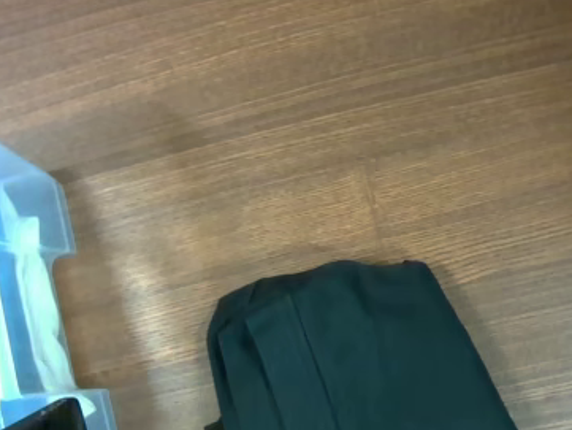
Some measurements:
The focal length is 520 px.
The camera's distance to the spot at pixel (148, 81) comes out to 42.0 centimeters.
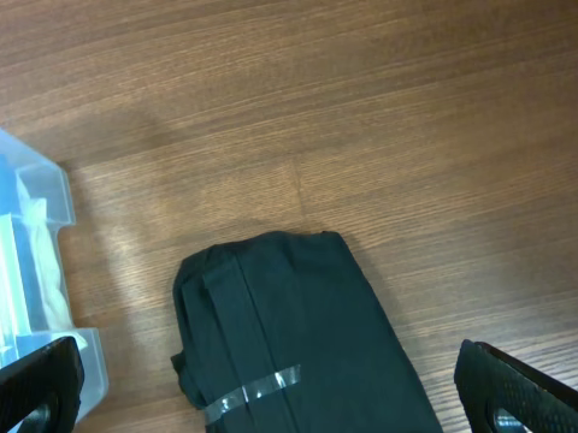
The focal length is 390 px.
The camera's distance to the spot at pixel (72, 152) comes out to 38.5 centimeters.
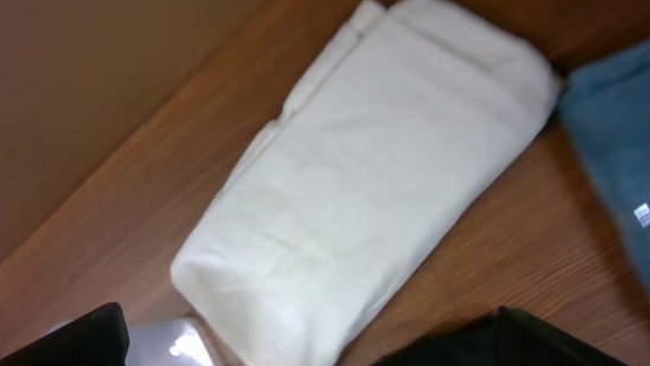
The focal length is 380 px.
The camera's distance to the spot at pixel (242, 155) comes out to 38.9 centimeters.
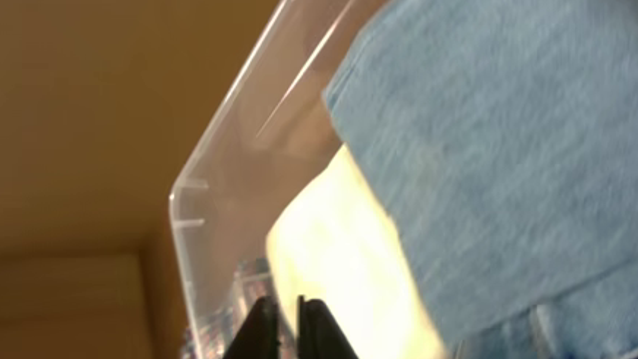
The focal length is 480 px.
The camera's distance to the spot at pixel (179, 337) comes out to 75.1 centimeters.
